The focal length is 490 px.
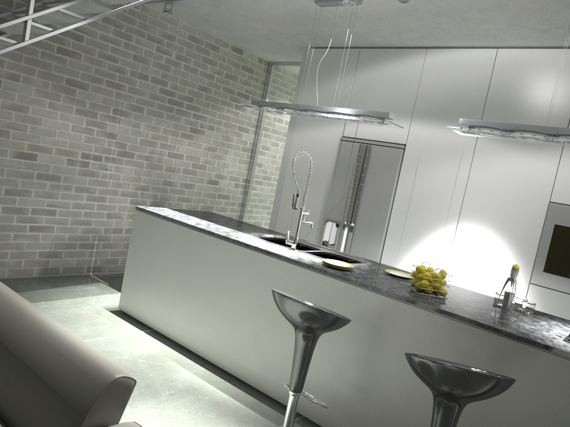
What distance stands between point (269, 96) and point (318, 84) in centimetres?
145

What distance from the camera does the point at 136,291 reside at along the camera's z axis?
436 cm

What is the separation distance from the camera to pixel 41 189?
4.85 metres

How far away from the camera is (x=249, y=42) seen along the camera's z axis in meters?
6.06

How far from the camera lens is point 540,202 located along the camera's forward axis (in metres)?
4.12

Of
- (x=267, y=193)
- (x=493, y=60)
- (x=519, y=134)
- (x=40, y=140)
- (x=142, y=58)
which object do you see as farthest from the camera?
(x=267, y=193)

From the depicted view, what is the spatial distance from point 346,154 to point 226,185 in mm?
2120

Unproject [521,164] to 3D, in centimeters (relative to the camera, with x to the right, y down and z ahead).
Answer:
(203, -42, 423)

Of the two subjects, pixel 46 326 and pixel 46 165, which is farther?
pixel 46 165

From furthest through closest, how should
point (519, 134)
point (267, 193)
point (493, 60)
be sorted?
1. point (267, 193)
2. point (493, 60)
3. point (519, 134)

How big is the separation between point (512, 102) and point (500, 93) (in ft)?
0.44

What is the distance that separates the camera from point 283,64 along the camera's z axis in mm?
6773

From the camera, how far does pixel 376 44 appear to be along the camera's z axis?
5.07 meters

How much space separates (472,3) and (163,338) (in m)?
3.51

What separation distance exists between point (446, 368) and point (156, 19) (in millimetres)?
4889

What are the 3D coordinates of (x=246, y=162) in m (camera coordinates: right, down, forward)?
(-0.54, -0.72, 7.00)

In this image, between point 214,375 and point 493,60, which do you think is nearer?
point 214,375

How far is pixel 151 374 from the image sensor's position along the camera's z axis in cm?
339

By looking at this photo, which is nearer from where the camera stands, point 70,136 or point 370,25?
point 370,25

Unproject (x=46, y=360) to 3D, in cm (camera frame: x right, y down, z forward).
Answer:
(-93, 58, 193)

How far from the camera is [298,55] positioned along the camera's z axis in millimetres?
6248

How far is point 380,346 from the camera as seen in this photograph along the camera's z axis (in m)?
2.88

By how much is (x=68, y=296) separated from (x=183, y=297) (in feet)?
4.53
